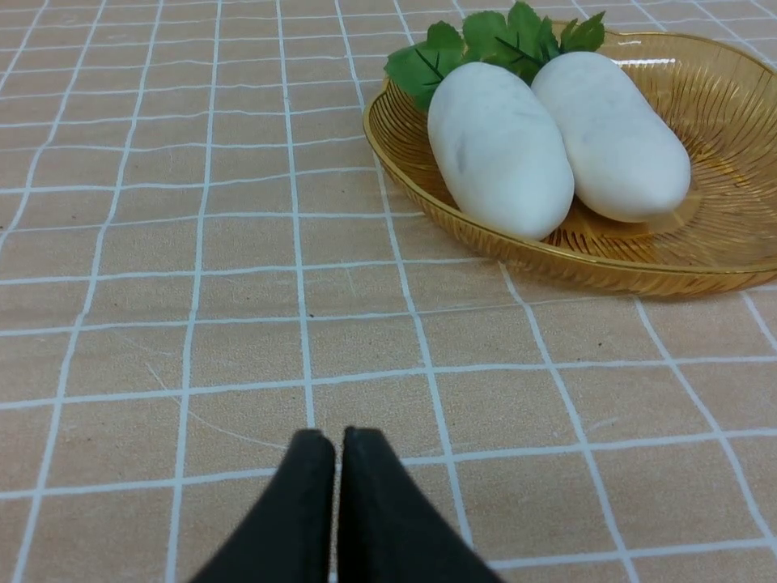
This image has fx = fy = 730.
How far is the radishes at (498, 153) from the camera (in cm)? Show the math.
Physical size ≈ 5.5 cm
Edge pixels: (443, 177), (558, 128)
Apparent size = √((558 - 443)² + (177 - 128)²) = 125 px
Distance = focal length × physical size / apparent size = 730 × 5.5 / 125 = 32.1 cm
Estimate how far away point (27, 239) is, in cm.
35.3
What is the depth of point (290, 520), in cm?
8.6
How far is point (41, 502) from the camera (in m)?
0.25
